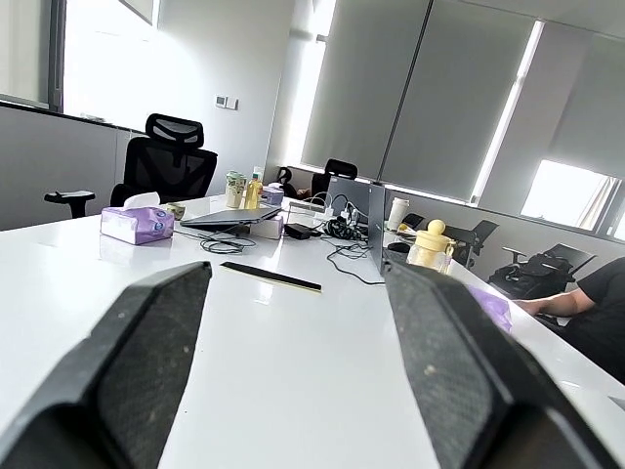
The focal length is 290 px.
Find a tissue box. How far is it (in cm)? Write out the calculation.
Pixel: (131, 225)
Edges: (137, 208), (137, 244)
Size in pixels = 244 − 208 = 36 px
Physical size ≈ 8.0 cm
Depth = focal length × physical size ÷ size in pixels = 290 × 8.0 ÷ 36 = 64.4 cm
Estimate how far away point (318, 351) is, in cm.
40.7
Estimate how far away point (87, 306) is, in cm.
39.0
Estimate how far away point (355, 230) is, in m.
1.15
